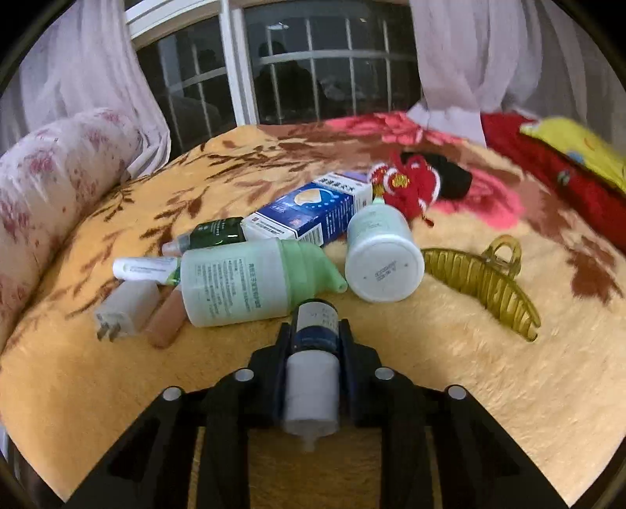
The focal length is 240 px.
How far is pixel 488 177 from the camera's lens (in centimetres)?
28.0

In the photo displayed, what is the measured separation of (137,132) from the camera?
0.433 metres

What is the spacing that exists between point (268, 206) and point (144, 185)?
0.399 metres

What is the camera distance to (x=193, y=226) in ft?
0.777

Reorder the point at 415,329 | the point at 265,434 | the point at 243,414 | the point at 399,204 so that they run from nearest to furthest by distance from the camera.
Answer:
the point at 243,414, the point at 265,434, the point at 415,329, the point at 399,204

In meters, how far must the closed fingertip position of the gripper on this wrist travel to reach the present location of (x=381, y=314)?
0.038

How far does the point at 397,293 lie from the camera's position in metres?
0.137

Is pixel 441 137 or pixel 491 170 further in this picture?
pixel 441 137

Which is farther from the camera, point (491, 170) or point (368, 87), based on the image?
point (368, 87)

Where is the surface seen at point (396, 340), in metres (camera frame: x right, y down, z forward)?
(0.041, 0.035, 0.115)

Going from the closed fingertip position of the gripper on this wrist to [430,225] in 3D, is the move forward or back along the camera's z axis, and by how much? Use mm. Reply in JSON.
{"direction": "forward", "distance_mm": 78}

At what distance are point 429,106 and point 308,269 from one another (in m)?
0.576

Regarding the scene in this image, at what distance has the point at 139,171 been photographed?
17.76 inches

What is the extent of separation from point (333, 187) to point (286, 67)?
56.8cm

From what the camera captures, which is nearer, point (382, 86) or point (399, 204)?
point (399, 204)

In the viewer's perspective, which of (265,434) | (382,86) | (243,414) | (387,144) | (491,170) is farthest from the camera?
(382,86)

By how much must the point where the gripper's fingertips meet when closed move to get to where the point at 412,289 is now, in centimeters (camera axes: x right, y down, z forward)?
(5.7, -2.5, 0.6)

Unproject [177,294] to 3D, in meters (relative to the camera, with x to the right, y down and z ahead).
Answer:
(-0.092, 0.016, 0.141)

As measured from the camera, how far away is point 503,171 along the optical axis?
12.03 inches

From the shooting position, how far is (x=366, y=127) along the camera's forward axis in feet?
1.542

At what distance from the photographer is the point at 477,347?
3.76 inches

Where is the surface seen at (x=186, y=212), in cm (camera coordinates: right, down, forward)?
(-15.7, -7.1, 25.7)

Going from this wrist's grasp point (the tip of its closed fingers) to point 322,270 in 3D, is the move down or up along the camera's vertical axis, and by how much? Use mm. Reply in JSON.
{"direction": "up", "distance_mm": 37}

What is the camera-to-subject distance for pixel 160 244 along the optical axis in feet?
0.717

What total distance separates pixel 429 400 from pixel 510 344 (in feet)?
0.214

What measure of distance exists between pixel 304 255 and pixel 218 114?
26.92 inches

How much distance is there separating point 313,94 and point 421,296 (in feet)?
2.183
